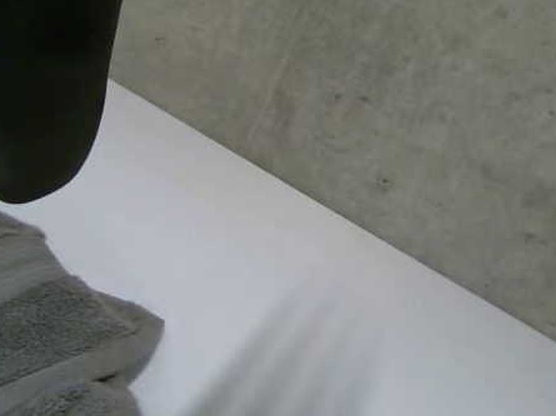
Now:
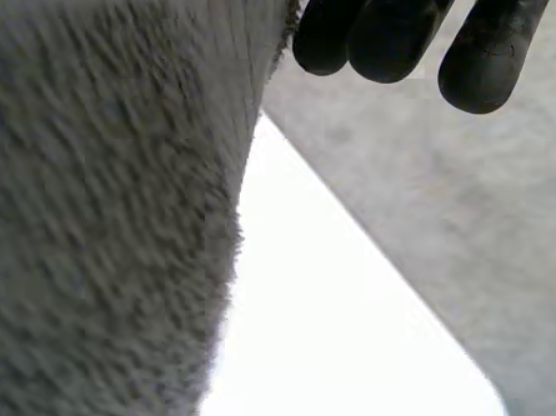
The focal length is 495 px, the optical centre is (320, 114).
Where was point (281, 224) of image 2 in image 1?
[363, 290]
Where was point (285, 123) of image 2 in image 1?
[322, 192]
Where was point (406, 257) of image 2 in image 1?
[494, 286]
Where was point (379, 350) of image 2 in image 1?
[518, 390]
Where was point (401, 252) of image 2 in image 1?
[487, 282]
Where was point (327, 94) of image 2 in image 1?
[355, 148]
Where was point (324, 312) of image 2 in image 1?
[447, 368]
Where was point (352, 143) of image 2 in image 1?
[397, 187]
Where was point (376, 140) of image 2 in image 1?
[420, 176]
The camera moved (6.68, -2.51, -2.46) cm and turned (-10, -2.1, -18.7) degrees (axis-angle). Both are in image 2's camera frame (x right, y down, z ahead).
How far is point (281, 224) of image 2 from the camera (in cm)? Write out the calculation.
Same point in image 1: (363, 290)
Lens distortion: small
With the camera's turn undone = (363, 290) rotated by (10, 2.1, 18.7) degrees = (336, 206)
Shift in x = 336 - 281 = 55 px
Pixels from centre = 336 - 320 = 16 px
Depth = (focal length * move right - pixels from centre * move ahead) / shift = (495 * 6.68 - 16 * (-2.46)) / 55 = (3306.6 - (-39.36)) / 55 = 3345.96 / 55 = 60.8 cm
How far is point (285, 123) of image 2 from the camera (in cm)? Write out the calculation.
Same point in image 1: (322, 192)
Lens distortion: small
With the camera's turn undone = (322, 192) rotated by (10, 2.1, 18.7) degrees = (329, 106)
Shift in x = 329 - 285 = 44 px
Pixels from centre = 329 - 320 = 9 px
Depth = (focal length * move right - pixels from centre * move ahead) / shift = (495 * 6.68 - 9 * (-2.46)) / 44 = (3306.6 - (-22.14)) / 44 = 3328.74 / 44 = 75.7 cm
